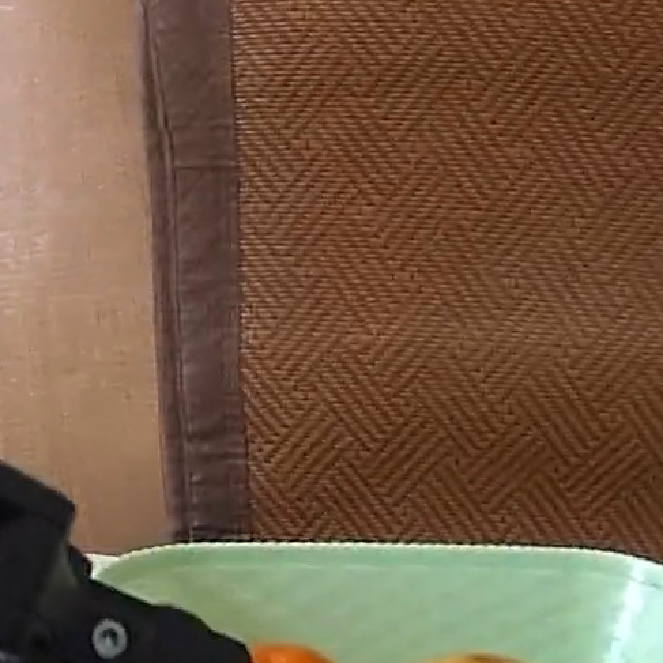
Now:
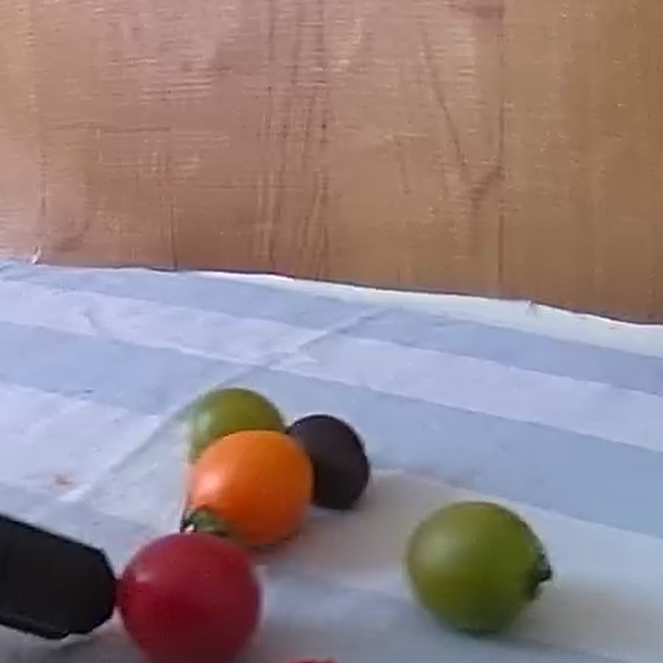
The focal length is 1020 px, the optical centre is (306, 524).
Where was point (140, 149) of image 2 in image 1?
out of view
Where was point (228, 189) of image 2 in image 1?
out of view
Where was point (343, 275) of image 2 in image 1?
out of view
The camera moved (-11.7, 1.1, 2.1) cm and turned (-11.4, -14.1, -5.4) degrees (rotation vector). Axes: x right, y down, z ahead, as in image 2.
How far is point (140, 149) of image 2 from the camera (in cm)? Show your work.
In image 1: out of view, so can't triangulate
Depth by eye: about 51.7 cm
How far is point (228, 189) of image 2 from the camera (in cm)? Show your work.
In image 1: out of view, so can't triangulate
Depth by eye: about 50.6 cm
